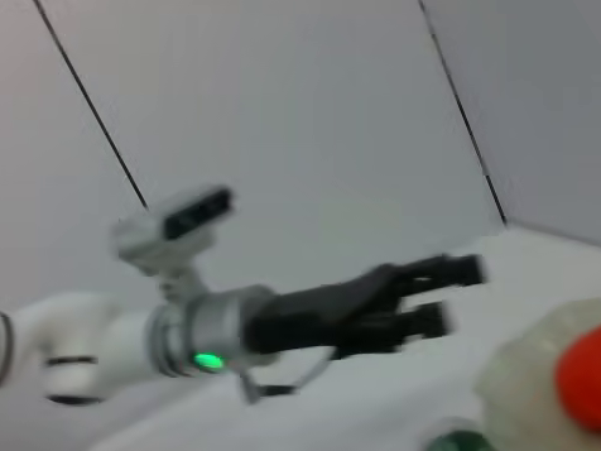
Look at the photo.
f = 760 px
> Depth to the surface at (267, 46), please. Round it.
34 inches.
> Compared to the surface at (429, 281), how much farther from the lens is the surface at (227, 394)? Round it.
14 inches.
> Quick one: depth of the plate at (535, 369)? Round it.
23 inches.
